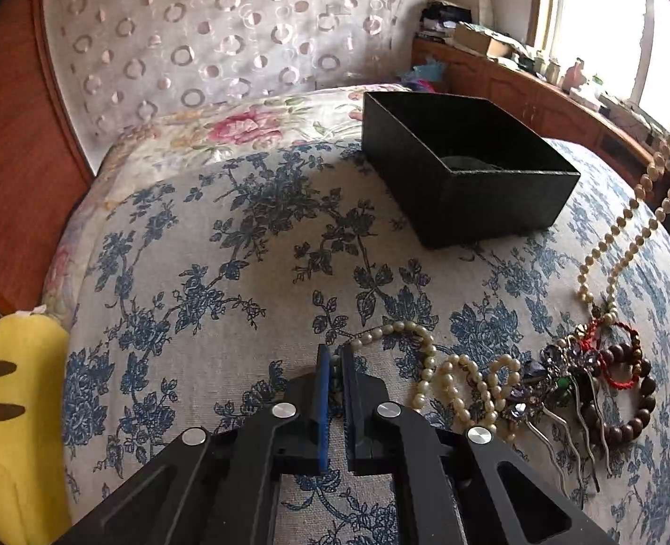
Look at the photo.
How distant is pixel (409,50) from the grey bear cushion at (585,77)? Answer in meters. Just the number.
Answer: not in this picture
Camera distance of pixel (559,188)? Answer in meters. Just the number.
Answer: 0.147
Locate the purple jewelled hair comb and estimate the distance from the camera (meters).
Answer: (558,385), 0.104 meters
